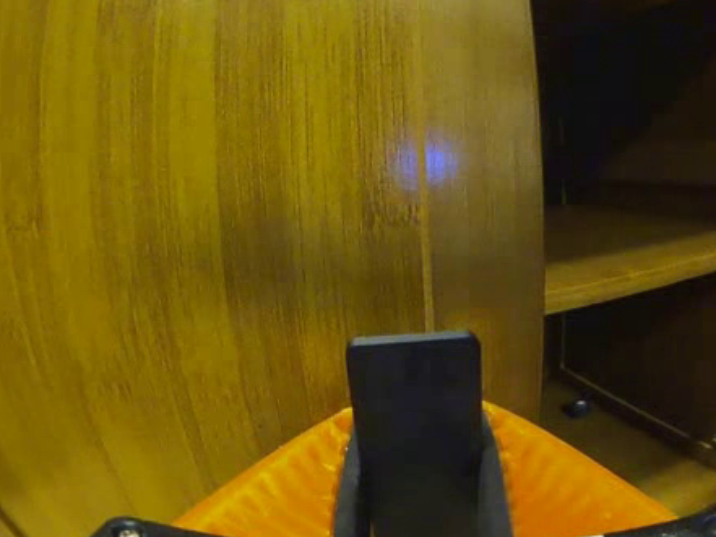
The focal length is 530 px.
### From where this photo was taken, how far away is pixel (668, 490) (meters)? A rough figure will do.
Roughly 0.35 m.

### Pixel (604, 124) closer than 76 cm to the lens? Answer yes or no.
Yes.

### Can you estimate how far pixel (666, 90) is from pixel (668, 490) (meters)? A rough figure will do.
Roughly 0.40 m.

